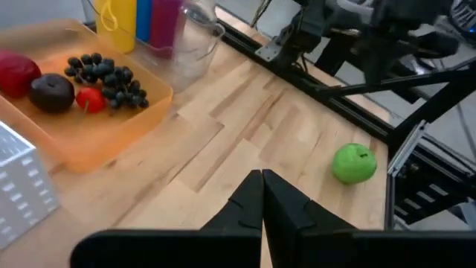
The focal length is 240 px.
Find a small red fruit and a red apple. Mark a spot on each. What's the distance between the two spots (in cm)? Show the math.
Small red fruit: at (91, 100), depth: about 38.0 cm
Red apple: at (15, 73), depth: about 33.9 cm
Difference across the image: about 8.9 cm
Depth difference = 38.0 - 33.9 = 4.1 cm
Total distance = sqrt(difference across the image^2 + depth difference^2) = sqrt(8.9^2 + 4.1^2) = 9.8 cm
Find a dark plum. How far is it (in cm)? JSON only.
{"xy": [50, 92], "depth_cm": 34.2}
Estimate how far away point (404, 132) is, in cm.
60.7
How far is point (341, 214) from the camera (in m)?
0.442
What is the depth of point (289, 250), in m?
0.066
